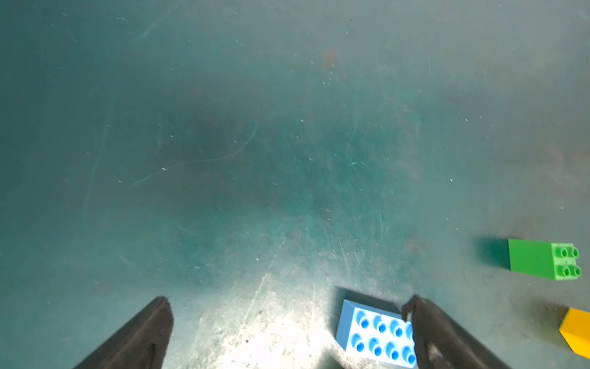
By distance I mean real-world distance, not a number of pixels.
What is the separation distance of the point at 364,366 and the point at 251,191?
0.543 feet

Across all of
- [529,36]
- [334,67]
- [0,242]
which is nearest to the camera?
[0,242]

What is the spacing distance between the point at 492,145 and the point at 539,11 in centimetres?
21.3

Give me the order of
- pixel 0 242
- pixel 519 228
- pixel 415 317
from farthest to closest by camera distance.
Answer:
pixel 519 228 > pixel 0 242 > pixel 415 317

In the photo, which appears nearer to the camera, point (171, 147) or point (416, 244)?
point (171, 147)

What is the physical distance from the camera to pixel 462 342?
73 millimetres

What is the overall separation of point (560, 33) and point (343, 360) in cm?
48.1

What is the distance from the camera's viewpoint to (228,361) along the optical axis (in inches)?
7.20

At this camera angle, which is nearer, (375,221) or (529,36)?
(375,221)

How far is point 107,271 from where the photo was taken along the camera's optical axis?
0.166m

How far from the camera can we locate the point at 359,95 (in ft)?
0.778

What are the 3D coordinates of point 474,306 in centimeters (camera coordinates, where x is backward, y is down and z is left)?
(-24.9, 11.1, -17.6)

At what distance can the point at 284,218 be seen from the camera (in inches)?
8.03

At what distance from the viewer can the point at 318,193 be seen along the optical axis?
0.215m

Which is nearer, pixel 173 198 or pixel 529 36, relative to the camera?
pixel 173 198

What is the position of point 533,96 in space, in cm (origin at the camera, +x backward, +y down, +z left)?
(-30.8, -10.3, -29.6)

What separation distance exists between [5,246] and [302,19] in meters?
0.274

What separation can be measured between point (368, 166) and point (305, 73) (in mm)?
100

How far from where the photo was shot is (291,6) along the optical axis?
0.745 ft

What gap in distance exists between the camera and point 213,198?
190 mm

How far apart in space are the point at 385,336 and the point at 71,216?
242mm

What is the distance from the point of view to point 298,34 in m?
0.226

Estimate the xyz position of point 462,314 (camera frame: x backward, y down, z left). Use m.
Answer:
(-0.244, 0.116, -0.161)
